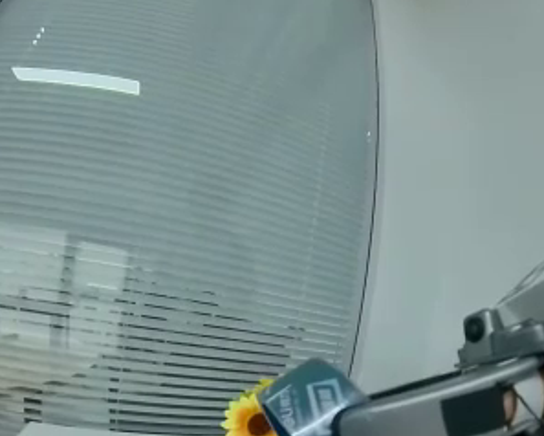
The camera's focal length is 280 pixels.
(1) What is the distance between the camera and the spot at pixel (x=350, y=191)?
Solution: 28.5 in.
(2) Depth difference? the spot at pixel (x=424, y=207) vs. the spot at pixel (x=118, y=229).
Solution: 8.3 in.
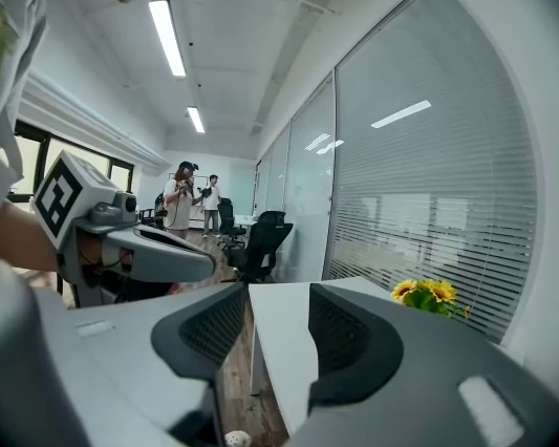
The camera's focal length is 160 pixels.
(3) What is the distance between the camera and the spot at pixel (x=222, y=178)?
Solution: 182.4 in.
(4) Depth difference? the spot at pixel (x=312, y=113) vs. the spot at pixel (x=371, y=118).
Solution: 26.8 in.
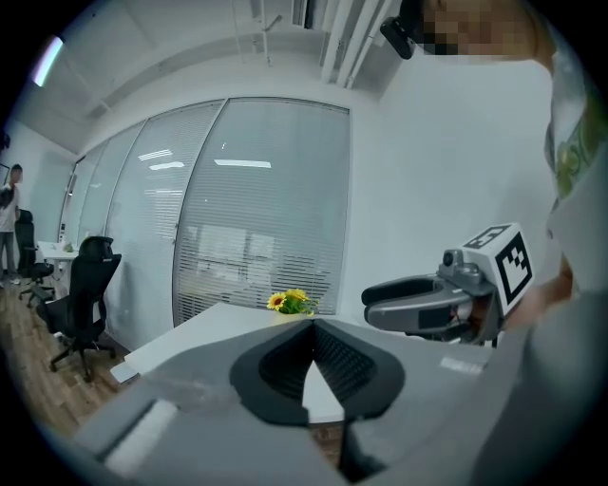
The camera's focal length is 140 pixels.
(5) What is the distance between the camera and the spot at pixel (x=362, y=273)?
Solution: 28.6 in.
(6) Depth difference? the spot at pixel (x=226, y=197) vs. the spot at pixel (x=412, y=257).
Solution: 8.8 in.
